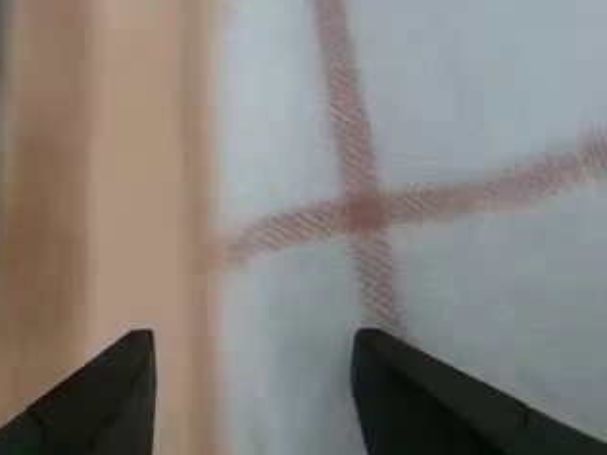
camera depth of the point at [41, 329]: 17.0 centimetres
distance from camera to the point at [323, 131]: 14.1 centimetres
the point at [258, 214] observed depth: 14.3 centimetres
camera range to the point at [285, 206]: 14.0 centimetres
